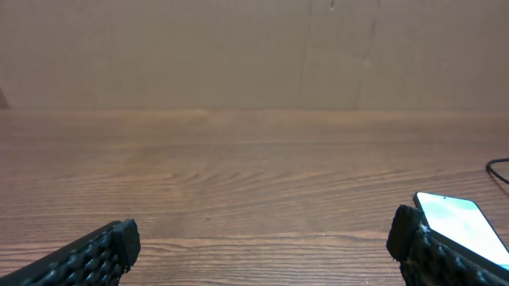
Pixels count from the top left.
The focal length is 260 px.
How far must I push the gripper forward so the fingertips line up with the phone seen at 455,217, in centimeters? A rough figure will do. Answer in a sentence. Projected onto the approach axis, the distance from the fingertips to the phone seen at 455,217 comes to 18 cm.
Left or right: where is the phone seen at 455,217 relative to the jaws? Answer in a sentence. The side of the gripper that the phone seen at 455,217 is on is the right.
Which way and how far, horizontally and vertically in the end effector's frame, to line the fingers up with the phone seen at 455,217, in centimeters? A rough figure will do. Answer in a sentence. In gripper coordinates, pointing the fingers straight at the phone seen at 455,217 calls for a shift of 25 cm to the right and 15 cm down.
